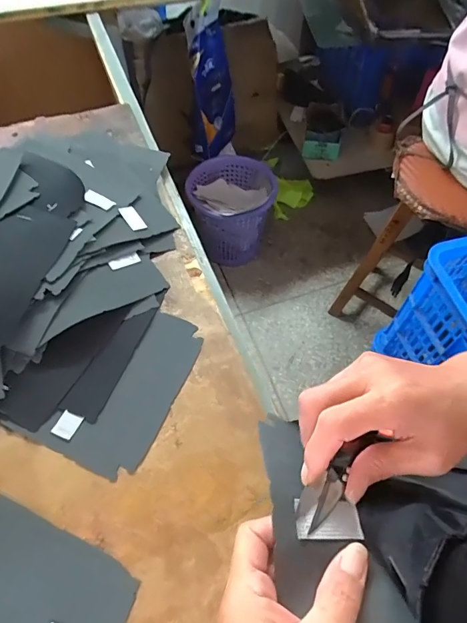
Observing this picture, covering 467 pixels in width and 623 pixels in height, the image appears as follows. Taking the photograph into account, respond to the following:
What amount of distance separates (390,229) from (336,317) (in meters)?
0.405

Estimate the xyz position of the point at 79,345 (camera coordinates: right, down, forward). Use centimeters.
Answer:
(-15.7, 3.5, 41.4)

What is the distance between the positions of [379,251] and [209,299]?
0.817 meters

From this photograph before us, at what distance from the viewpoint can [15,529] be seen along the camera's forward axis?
33.0cm

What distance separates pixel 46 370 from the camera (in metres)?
0.397

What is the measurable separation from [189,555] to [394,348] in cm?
70.7

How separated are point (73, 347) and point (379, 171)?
4.687ft

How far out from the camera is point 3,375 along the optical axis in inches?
14.96

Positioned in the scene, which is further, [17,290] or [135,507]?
[17,290]

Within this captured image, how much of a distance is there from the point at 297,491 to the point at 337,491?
2.3 cm

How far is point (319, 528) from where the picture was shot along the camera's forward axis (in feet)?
0.721

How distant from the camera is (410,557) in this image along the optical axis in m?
0.346

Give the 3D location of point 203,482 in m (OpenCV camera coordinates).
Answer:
(-0.026, 0.149, 0.354)

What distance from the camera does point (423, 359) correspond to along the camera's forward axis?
0.819 m

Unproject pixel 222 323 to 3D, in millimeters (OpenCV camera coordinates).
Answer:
(-12, 13, 440)

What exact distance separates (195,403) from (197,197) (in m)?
1.095

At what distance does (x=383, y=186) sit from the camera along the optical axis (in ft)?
5.248

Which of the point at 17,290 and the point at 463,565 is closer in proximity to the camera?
the point at 463,565

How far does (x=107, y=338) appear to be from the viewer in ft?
1.385

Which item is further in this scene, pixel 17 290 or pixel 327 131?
pixel 327 131

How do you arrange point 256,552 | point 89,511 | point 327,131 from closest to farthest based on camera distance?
point 256,552, point 89,511, point 327,131

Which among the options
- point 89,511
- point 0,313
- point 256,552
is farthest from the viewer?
point 0,313

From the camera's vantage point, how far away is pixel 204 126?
1.387 metres
